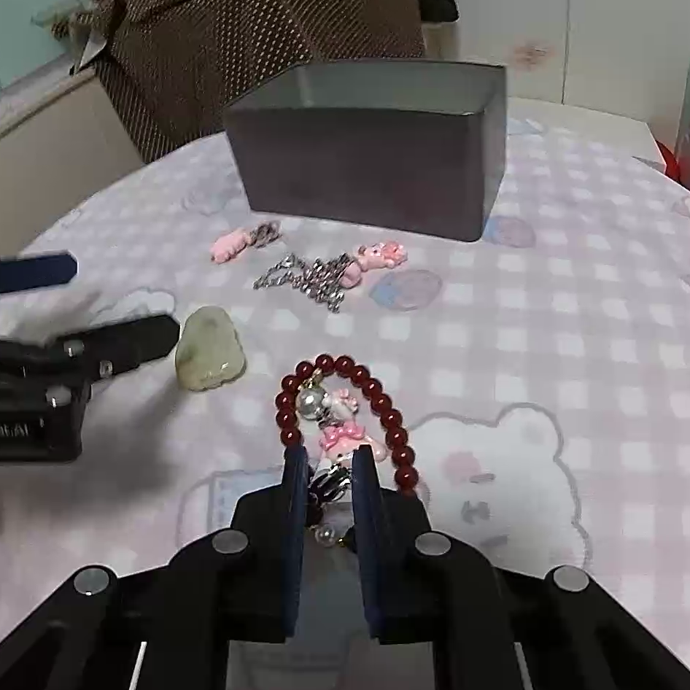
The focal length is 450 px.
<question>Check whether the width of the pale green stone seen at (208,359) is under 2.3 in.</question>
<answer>Yes.</answer>
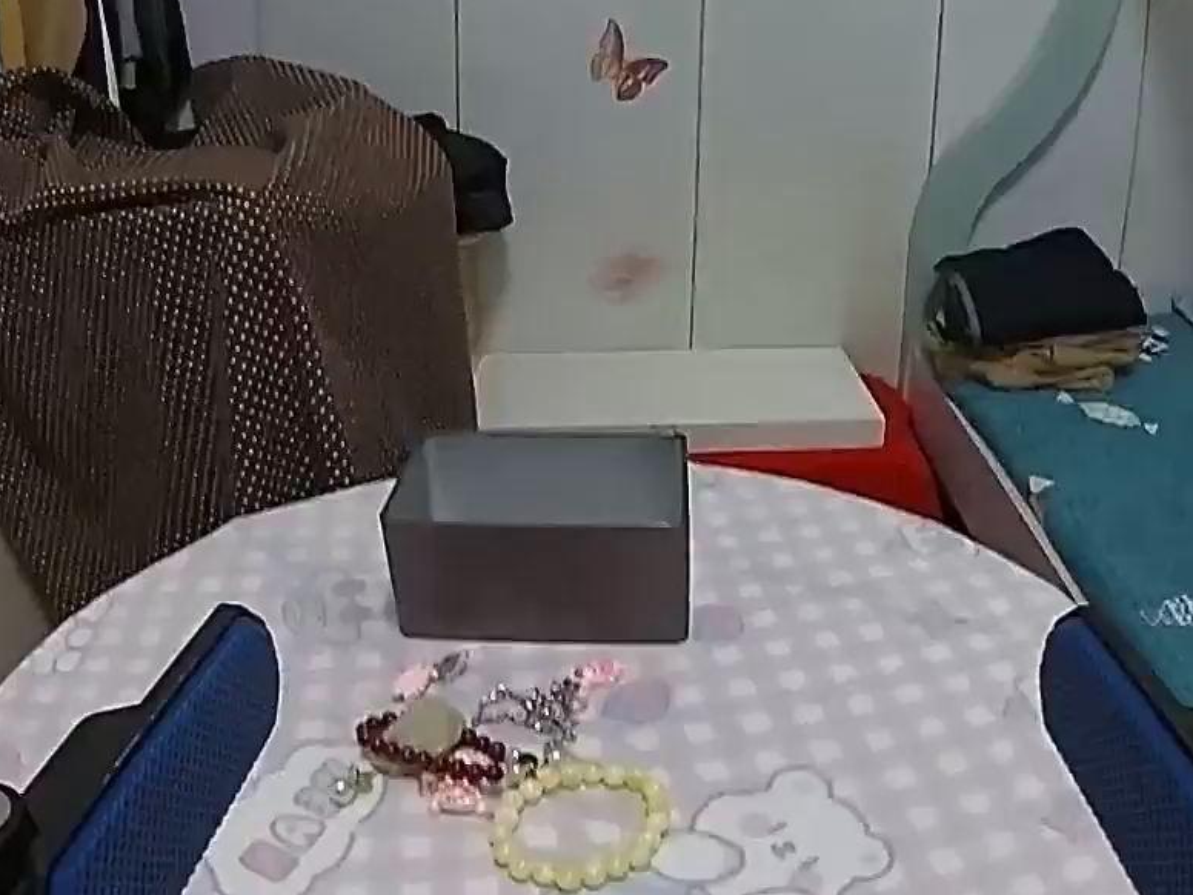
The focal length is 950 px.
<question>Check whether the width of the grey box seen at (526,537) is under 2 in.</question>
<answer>No.</answer>
